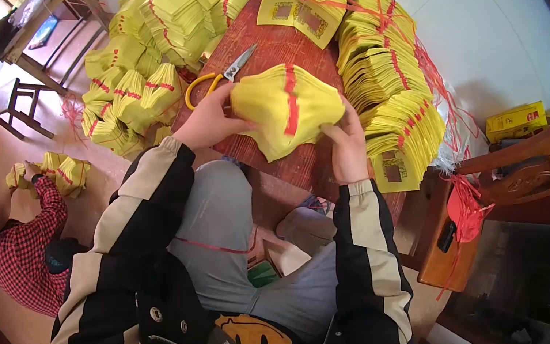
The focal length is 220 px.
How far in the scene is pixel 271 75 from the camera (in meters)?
0.37

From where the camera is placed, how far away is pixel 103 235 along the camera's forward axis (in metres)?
0.24

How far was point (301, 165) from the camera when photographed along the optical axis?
1.624 ft

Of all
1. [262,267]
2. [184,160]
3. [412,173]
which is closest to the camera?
[184,160]

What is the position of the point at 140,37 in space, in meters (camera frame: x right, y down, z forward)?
(-0.544, -0.578, 0.692)

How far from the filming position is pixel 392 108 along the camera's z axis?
0.40 meters

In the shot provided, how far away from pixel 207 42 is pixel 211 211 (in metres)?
0.76

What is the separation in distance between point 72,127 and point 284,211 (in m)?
1.16

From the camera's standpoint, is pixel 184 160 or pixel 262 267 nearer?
pixel 184 160

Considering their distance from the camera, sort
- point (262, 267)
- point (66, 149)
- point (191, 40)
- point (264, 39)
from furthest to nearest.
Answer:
point (66, 149) > point (191, 40) > point (262, 267) > point (264, 39)

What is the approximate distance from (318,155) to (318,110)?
5.99 inches

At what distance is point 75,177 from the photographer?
69.2cm

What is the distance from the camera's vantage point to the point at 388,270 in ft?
1.06

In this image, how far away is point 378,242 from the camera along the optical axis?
0.34 metres

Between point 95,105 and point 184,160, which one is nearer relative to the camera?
point 184,160

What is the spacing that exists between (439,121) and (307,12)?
422mm

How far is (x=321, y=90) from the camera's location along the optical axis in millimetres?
376

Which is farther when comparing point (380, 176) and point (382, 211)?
point (380, 176)

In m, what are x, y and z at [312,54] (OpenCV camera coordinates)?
(0.103, -0.302, 0.517)

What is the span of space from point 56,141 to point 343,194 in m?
1.34

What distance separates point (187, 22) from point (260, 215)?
2.641 ft

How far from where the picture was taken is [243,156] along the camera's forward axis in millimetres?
474

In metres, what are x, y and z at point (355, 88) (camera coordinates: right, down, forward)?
(0.195, -0.197, 0.484)
